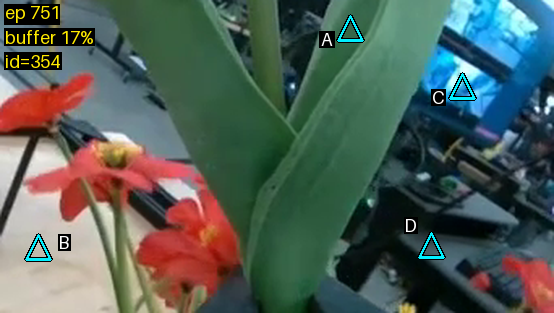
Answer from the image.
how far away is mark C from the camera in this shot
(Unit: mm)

1415

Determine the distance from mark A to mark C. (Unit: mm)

1401

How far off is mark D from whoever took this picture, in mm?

1200

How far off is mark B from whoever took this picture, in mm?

538

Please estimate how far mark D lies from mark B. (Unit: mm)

898

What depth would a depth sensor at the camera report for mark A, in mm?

99

